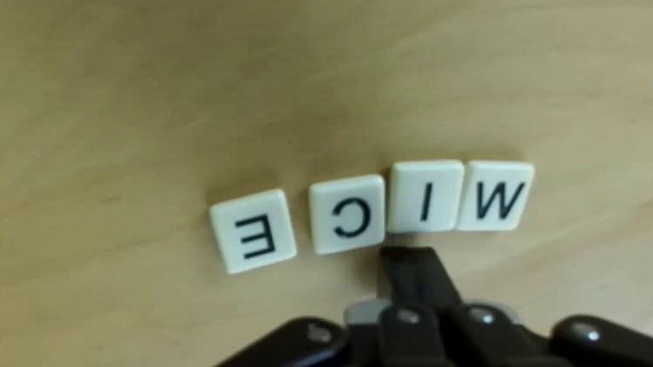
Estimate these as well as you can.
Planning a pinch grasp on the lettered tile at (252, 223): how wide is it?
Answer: Roughly 1.8 cm
